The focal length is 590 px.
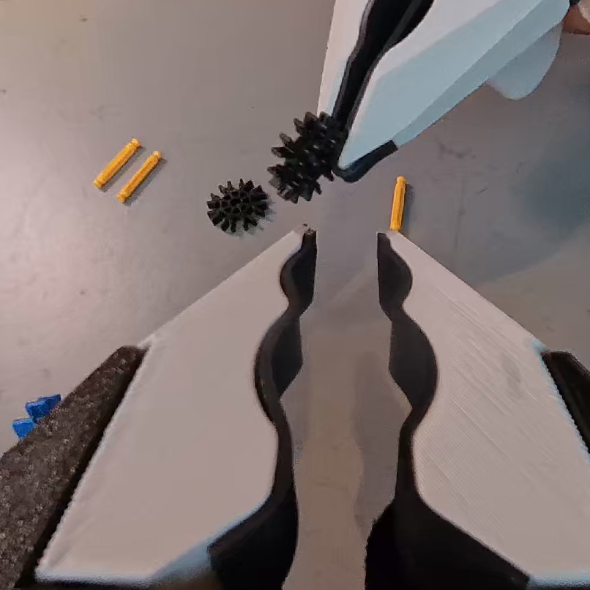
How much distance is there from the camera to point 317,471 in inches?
6.96

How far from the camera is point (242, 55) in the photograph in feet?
0.888

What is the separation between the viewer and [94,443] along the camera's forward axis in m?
0.083

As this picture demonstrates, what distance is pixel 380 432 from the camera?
178 millimetres

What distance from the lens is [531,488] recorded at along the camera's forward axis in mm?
71

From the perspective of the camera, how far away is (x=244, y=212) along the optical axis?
0.733 feet

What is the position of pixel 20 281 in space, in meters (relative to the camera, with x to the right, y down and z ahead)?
(-0.100, -0.005, 0.230)

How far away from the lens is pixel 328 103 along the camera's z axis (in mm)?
148

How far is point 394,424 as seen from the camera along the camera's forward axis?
0.586 feet

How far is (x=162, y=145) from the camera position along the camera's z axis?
25.3 centimetres

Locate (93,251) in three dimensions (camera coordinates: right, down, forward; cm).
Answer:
(-7.4, -1.6, 23.1)

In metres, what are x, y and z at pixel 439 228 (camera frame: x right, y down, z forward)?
(0.053, -0.024, 0.210)
